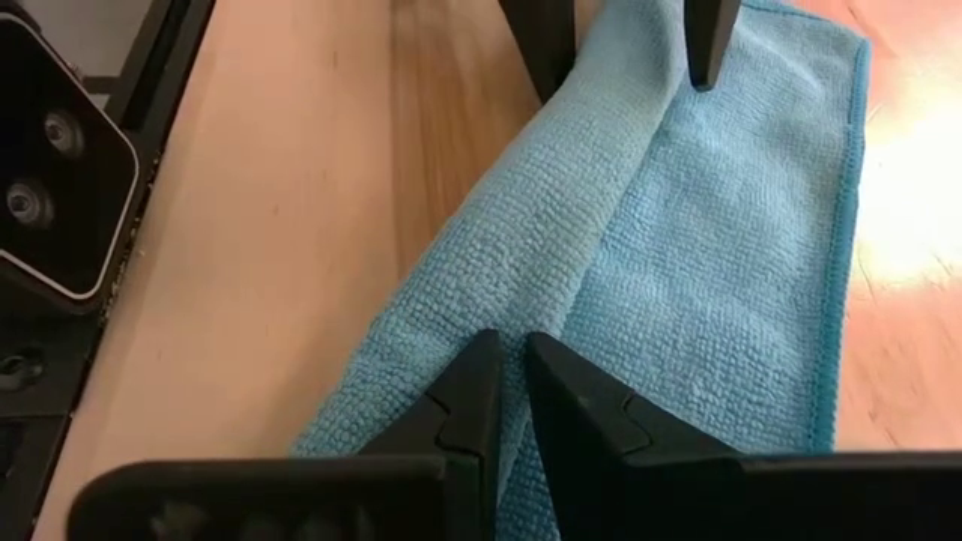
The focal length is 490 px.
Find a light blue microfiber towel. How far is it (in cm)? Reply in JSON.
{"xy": [647, 238], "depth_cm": 12.8}
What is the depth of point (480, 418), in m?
0.067
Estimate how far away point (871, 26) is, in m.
0.206
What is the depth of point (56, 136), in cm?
9.4
